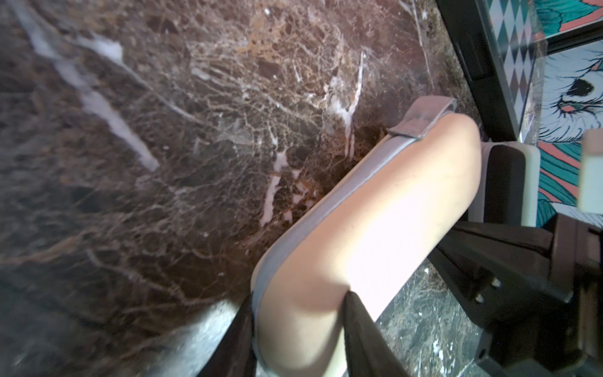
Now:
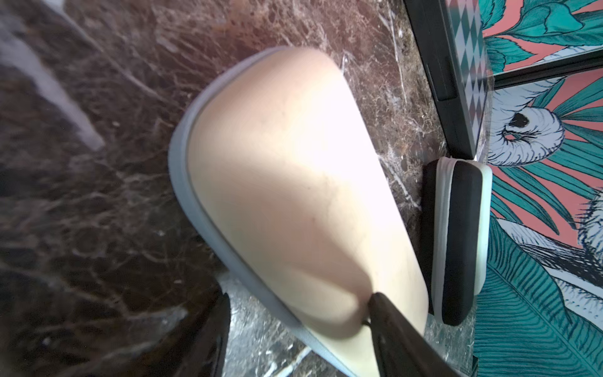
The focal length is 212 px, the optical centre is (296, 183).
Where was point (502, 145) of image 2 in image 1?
[558, 118]
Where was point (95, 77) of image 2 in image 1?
[148, 111]
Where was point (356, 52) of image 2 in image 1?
[375, 45]
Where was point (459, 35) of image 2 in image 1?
[495, 5]
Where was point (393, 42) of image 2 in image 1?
[417, 26]
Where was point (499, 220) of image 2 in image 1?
[554, 203]
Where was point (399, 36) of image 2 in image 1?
[422, 18]
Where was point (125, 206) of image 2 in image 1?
[177, 214]
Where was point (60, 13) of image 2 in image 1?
[120, 64]
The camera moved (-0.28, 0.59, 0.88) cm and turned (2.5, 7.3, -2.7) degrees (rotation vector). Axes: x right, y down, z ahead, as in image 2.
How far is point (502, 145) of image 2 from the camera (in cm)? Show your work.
In image 1: (558, 118)
Lens distortion: small
Without the rotation = (558, 118) rotated by (-2.5, -7.3, 2.7) degrees = (499, 146)
Shift in x = 499 - 502 = -3 px, too small to triangulate
Depth by eye ≈ 60.7 cm
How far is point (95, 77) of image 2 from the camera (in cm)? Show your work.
In image 1: (148, 111)
Lens distortion: small, but non-square pixels can throw off triangulation
Depth by eye ≈ 6.7 cm
